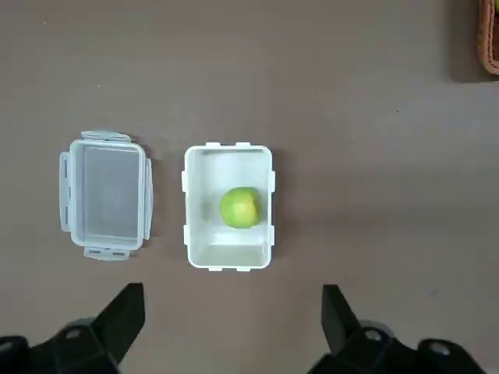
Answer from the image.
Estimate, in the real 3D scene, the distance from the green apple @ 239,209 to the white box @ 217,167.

11cm.

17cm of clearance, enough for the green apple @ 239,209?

Yep.

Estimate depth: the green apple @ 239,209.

56cm.

